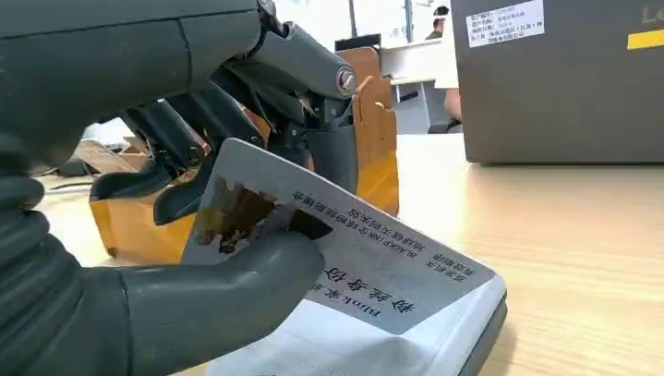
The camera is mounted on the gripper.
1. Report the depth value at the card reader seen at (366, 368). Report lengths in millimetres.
Approximately 141 mm.
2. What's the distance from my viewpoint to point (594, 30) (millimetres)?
Approximately 331 mm.
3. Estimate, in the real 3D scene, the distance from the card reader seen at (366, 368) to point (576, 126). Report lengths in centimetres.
Approximately 33.4 cm.
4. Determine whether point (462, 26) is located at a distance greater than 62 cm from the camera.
No.
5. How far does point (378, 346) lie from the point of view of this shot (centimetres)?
Approximately 15.0 cm.
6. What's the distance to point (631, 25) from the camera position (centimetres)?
Approximately 31.9 cm.
